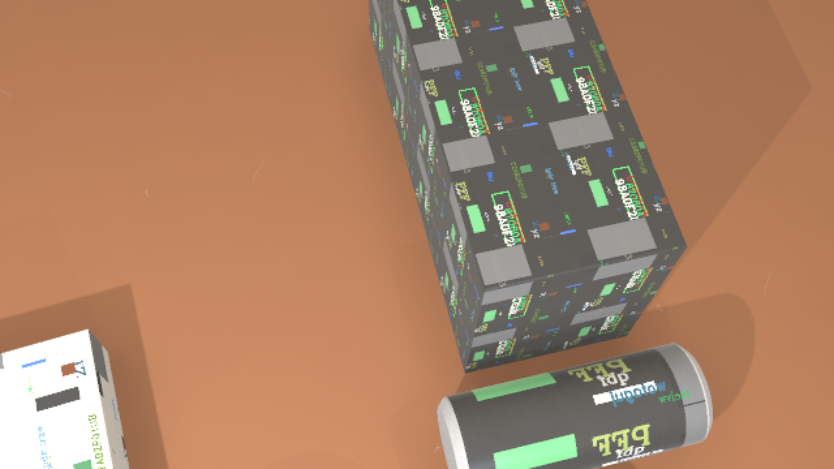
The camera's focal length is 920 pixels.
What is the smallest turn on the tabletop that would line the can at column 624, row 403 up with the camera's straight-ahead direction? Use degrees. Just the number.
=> 73
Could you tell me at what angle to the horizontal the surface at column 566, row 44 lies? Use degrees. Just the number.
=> 0
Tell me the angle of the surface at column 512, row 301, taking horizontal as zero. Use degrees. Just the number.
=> 90
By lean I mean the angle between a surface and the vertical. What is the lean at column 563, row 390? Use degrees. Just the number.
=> 66
